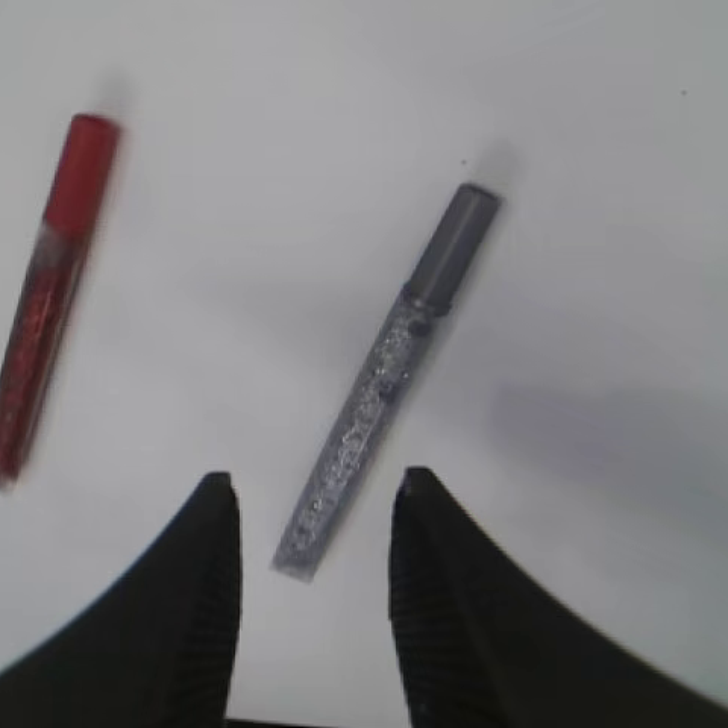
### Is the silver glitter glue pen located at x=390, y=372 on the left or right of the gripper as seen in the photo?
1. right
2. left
1

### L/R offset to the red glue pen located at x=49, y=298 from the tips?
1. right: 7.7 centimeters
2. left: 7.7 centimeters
2

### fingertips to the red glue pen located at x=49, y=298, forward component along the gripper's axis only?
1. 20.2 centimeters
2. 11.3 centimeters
2

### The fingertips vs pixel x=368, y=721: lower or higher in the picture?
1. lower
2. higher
2

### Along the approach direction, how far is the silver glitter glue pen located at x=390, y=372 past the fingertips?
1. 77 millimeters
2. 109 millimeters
1

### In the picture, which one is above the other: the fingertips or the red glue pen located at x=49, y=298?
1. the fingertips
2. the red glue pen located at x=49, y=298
2

